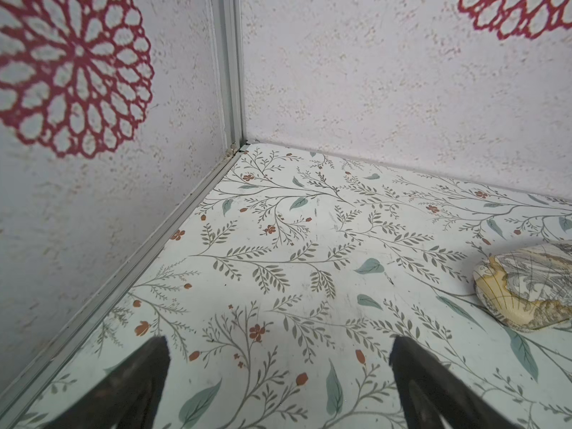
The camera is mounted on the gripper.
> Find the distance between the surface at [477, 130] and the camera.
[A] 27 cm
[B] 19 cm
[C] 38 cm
C
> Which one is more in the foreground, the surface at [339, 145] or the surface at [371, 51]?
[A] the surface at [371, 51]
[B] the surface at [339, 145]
A
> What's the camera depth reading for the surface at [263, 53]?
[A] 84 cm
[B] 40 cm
B
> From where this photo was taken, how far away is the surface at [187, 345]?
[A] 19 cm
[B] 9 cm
A
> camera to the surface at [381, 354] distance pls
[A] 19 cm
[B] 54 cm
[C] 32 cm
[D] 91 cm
A
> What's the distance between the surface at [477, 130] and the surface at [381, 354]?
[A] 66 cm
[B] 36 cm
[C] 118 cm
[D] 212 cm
B
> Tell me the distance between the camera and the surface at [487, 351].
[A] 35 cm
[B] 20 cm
B
